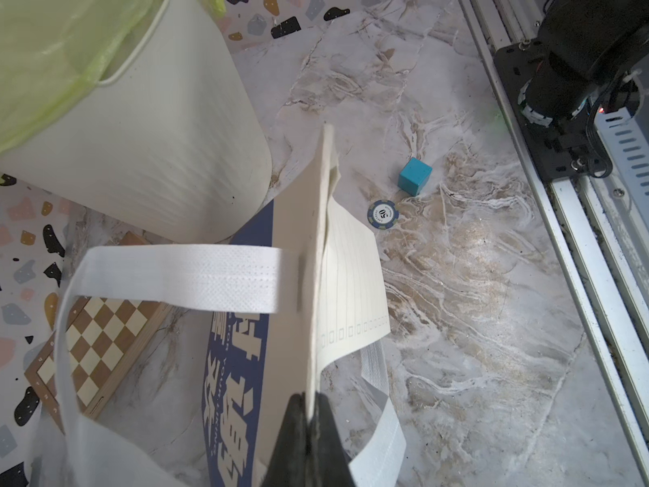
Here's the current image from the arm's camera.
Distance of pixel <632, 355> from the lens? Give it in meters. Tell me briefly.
Somewhere near 0.291 m.
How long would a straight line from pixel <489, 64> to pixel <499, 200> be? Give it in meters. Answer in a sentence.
It's about 0.203 m.
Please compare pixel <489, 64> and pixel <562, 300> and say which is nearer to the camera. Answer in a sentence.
Pixel <562, 300> is nearer the lens.
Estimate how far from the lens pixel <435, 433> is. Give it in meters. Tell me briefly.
About 0.295 m from the camera.
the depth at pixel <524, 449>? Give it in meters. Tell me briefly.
Looks like 0.281 m.
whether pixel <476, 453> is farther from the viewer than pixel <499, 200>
no
